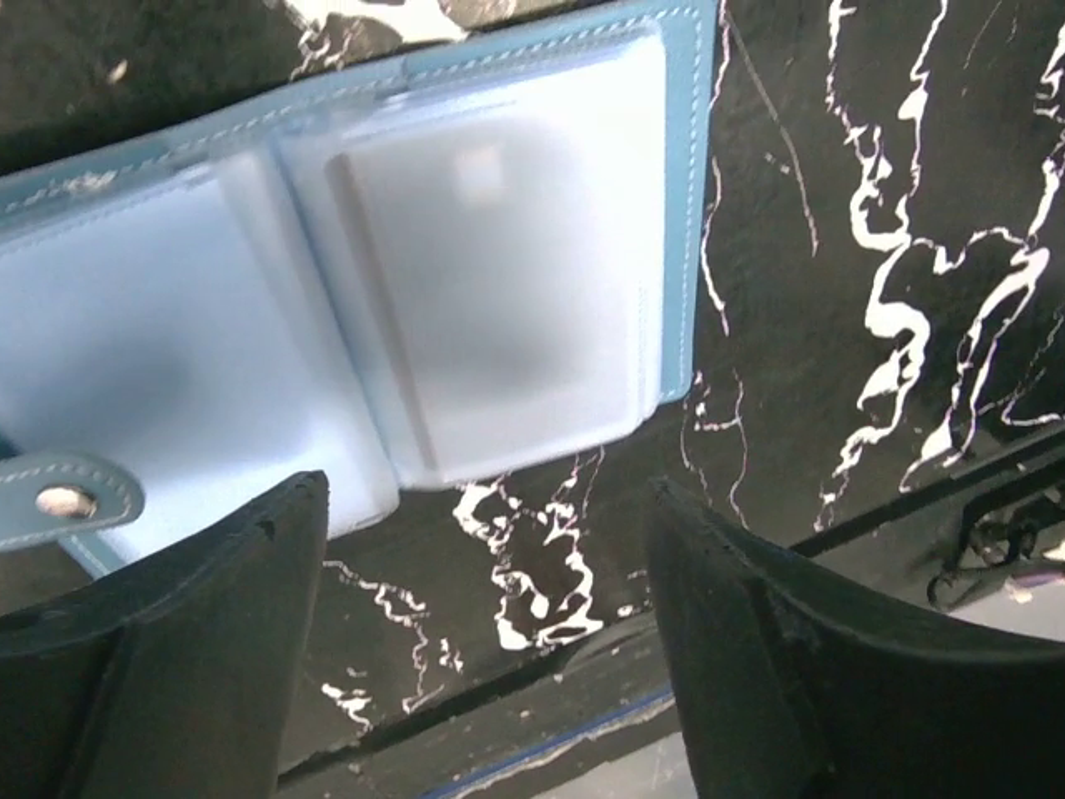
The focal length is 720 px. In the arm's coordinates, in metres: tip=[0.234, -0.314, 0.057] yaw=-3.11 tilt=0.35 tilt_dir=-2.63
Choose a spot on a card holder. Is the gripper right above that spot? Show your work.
Card holder: at (355, 282)
Where the gripper would land: (447, 416)
Offset right in the picture ≈ -0.017 m
Offset up in the picture ≈ 0.039 m
Picture right, in the arm's axes = (cos(yaw), sin(yaw)) = (cos(-3.11), sin(-3.11)) = (-1.000, -0.032)
Picture up, in the arm's axes = (-sin(yaw), cos(yaw)) = (0.032, -1.000)
Move = offset right × picture right + offset up × picture up = -0.017 × (-1.000, -0.032) + 0.039 × (0.032, -1.000) = (0.018, -0.038) m
Goal = tip + move = (0.234, -0.314) + (0.018, -0.038) = (0.252, -0.352) m
Length of the move = √(0.018² + (-0.038)²) = 0.042 m
Lined up (within 0.02 m)? 0.042 ≥ 0.02, so no
